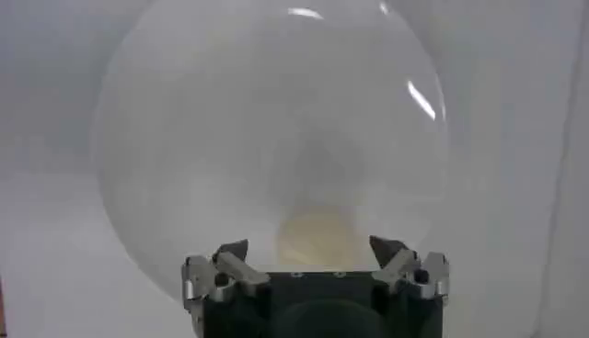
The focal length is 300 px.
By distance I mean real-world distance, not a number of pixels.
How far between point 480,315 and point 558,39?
33.5 centimetres

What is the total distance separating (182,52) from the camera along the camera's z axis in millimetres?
235

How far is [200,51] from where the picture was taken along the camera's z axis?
24.0cm

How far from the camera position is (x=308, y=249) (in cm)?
28.3

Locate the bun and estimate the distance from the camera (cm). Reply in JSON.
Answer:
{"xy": [320, 241], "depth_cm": 28.6}

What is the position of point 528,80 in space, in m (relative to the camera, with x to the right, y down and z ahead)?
(0.261, -0.105, 0.333)

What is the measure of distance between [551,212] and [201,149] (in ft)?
1.382

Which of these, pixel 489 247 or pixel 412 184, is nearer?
pixel 412 184

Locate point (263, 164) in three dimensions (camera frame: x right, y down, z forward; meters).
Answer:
(-0.029, -0.008, 0.270)

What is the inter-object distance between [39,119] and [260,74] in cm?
17.4

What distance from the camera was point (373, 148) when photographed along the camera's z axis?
29.3cm

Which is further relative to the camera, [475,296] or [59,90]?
[475,296]

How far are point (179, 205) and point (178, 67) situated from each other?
0.113 metres

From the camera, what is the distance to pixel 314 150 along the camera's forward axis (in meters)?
0.280

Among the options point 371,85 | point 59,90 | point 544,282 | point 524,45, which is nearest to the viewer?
point 59,90

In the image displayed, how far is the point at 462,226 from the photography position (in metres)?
0.339

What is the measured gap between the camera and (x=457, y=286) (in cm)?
35.1

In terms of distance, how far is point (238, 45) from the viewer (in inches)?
9.74
